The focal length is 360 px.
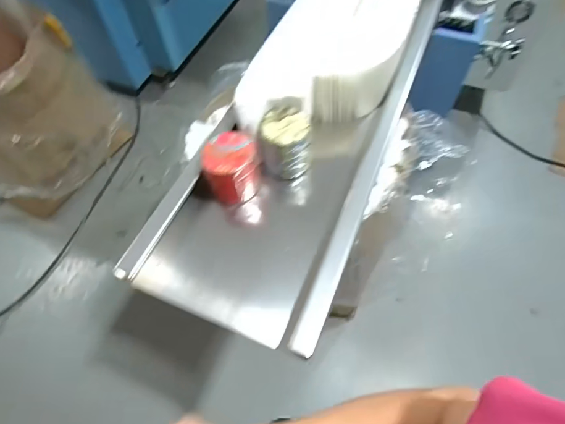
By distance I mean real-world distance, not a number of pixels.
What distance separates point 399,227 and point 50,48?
1403 millimetres

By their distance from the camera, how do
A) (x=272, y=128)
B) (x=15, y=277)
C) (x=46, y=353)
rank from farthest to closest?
(x=15, y=277)
(x=46, y=353)
(x=272, y=128)

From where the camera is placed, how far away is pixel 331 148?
725mm

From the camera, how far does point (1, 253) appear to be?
5.070 feet

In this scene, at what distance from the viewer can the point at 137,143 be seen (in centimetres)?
187.8

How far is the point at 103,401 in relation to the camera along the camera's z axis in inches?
52.17

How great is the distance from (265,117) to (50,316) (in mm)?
1355

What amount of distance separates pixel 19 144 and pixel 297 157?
3.933ft

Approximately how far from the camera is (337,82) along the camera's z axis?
0.655 m

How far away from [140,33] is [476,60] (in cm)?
154.4

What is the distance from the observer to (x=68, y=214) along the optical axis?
162.8cm

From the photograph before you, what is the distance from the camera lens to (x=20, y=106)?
48.98 inches

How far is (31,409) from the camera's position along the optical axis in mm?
1289

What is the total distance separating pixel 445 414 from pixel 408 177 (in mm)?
648

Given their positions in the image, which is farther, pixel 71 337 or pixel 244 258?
pixel 71 337

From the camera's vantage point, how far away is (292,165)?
0.625 m

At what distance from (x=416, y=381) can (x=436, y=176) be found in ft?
2.869

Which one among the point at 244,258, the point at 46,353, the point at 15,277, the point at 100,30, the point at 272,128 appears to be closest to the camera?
the point at 272,128

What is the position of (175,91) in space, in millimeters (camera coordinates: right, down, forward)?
(-627, -709, 2114)

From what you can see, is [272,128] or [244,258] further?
[244,258]

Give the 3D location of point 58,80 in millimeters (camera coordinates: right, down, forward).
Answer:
(-872, -512, 1401)

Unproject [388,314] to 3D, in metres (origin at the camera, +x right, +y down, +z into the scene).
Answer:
(0.409, 0.393, 1.389)

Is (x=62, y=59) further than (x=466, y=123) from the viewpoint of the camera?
No
